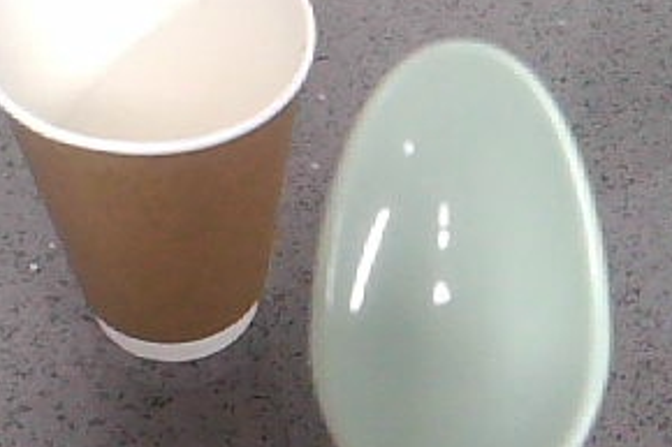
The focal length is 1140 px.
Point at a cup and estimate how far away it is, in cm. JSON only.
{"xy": [151, 123], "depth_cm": 36.6}
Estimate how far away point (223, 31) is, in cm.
33.9
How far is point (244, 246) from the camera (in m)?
0.349
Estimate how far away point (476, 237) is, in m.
0.126
